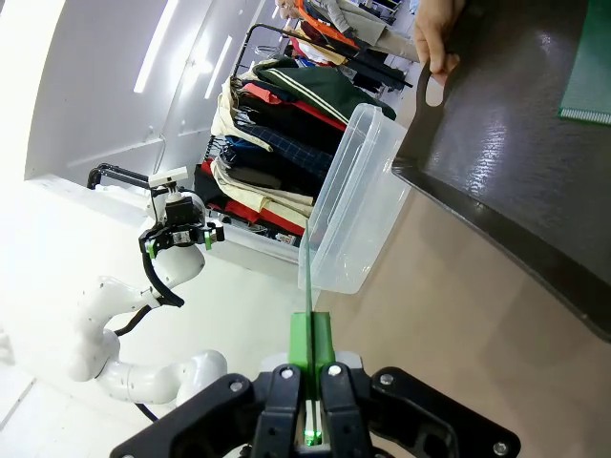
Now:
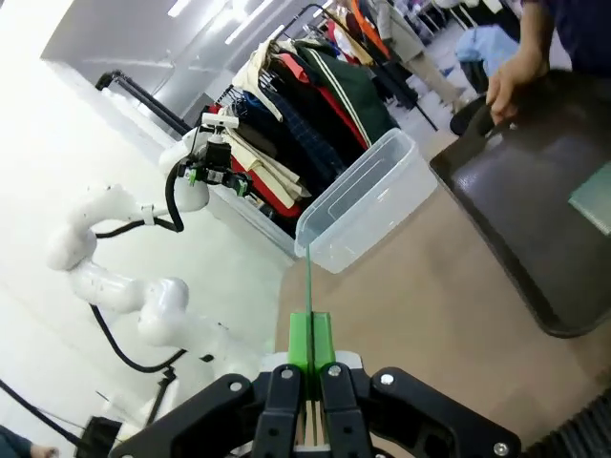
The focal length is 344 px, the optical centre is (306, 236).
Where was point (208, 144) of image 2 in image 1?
[166, 206]
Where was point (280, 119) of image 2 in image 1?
[269, 149]
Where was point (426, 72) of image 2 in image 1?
[398, 46]
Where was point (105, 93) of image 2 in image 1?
[98, 190]
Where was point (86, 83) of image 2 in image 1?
[77, 187]
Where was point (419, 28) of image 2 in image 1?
[378, 10]
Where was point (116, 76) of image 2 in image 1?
[103, 170]
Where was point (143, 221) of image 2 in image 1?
[148, 306]
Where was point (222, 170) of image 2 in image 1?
[188, 228]
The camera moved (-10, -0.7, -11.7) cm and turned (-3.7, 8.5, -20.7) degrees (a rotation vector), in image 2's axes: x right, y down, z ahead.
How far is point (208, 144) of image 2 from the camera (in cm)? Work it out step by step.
Same point in image 1: (166, 206)
Lens distortion: too large to triangulate
Depth ≈ 68.1 cm
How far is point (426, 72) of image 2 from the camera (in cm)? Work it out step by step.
Same point in image 1: (398, 46)
Lens distortion: too large to triangulate
Depth ≈ 273.9 cm
